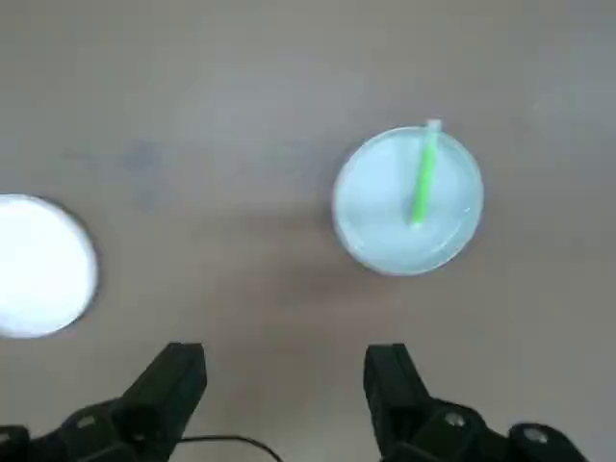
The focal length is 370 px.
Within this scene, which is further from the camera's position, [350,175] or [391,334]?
[391,334]

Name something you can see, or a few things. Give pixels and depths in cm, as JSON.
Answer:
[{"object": "green marker", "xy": [421, 175], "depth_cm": 46.4}, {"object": "blue plate", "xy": [386, 226], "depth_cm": 48.0}]

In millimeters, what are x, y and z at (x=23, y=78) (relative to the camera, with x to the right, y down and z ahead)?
(-345, -188, 444)

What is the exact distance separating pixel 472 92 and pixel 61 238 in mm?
547

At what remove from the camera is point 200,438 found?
523 millimetres

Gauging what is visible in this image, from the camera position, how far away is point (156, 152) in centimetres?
46.3

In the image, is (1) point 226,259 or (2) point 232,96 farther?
(1) point 226,259

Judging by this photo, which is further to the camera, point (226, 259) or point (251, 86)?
point (226, 259)

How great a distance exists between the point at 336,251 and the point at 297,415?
0.243m

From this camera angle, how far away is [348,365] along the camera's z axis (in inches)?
20.34

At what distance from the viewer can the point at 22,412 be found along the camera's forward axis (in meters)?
0.516

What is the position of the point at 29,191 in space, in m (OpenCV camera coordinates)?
(-0.357, -0.056, 0.468)

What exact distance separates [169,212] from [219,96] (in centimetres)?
15.8

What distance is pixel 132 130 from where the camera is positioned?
457 mm

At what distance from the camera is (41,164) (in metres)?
0.462

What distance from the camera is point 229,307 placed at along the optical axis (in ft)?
1.635

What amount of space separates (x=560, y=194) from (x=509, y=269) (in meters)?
0.117

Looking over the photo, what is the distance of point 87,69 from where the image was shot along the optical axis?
444mm
